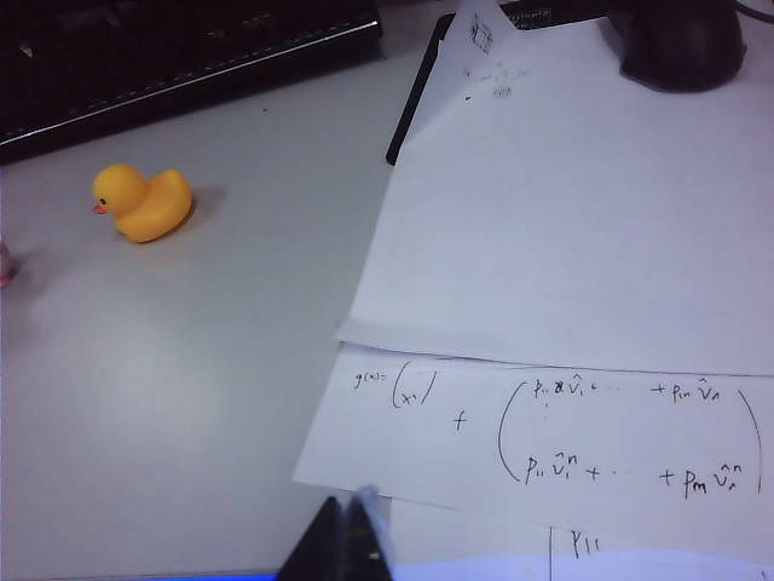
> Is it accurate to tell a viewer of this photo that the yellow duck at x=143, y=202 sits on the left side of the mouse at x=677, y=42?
yes
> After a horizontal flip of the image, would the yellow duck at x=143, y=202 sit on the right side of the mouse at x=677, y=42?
yes
